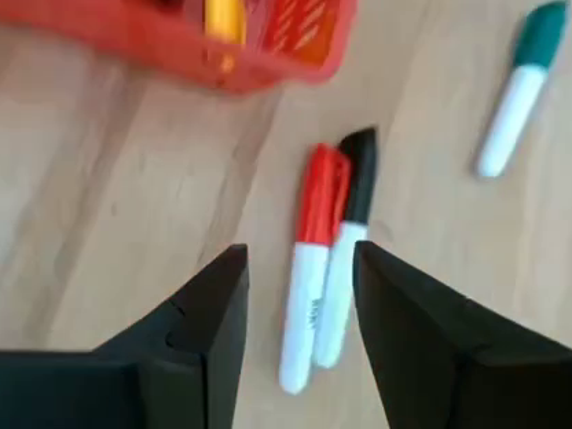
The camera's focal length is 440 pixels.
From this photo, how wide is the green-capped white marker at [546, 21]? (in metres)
0.014 m

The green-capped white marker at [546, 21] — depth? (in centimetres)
19.1 cm

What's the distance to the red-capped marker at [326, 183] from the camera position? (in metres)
0.160 m

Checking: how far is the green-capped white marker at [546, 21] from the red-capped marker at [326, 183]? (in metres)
0.127 m

